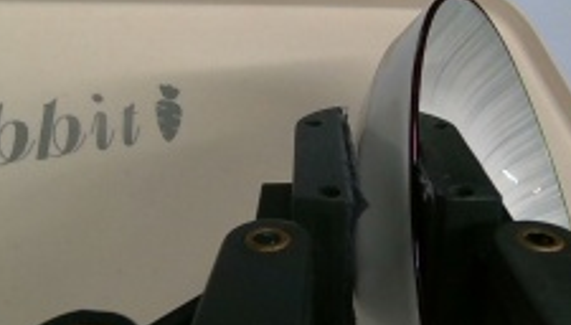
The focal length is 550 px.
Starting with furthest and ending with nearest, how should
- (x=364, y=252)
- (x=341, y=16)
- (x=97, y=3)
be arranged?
(x=341, y=16) > (x=97, y=3) > (x=364, y=252)

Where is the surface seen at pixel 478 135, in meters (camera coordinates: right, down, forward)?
(0.067, -0.009, 0.185)

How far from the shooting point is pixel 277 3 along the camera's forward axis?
221mm

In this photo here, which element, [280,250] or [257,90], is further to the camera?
[257,90]

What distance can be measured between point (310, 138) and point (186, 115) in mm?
78

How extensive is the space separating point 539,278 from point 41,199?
0.12 meters

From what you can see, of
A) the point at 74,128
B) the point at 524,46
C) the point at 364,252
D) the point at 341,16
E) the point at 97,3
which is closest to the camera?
the point at 364,252

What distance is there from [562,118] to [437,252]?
281 millimetres

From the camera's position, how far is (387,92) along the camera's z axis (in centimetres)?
11.0

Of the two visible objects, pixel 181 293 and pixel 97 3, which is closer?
pixel 181 293

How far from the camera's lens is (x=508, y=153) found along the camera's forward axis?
0.620ft

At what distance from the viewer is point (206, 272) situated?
0.513ft

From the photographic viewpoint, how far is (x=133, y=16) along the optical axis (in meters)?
0.18

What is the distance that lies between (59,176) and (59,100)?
0.02m

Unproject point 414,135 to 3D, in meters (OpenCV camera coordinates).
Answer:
(0.023, -0.005, 0.095)

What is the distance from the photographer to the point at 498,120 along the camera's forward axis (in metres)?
0.19

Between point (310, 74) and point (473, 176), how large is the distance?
13.3cm

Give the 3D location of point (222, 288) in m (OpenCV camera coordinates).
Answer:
(-0.007, 0.015, 0.067)

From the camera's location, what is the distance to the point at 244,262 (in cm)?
7.2

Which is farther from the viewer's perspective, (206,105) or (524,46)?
(524,46)

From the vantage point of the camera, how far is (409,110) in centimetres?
9.7

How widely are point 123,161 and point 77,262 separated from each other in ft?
0.10

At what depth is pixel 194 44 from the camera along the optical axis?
0.624 ft
